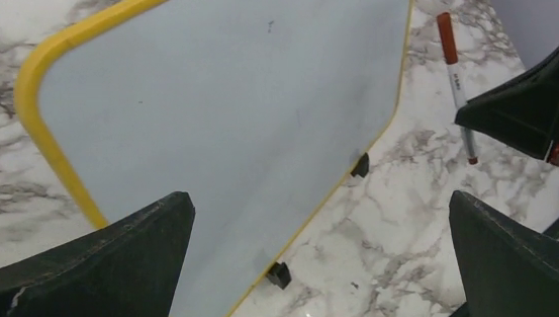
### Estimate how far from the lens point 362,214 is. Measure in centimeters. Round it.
roughly 50 cm

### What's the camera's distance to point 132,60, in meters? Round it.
roughly 0.19 m

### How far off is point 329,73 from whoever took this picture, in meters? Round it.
roughly 0.33 m

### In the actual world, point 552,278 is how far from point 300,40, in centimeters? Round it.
roughly 23 cm

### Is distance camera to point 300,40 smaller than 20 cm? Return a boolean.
false

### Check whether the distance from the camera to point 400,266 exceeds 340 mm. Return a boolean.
true

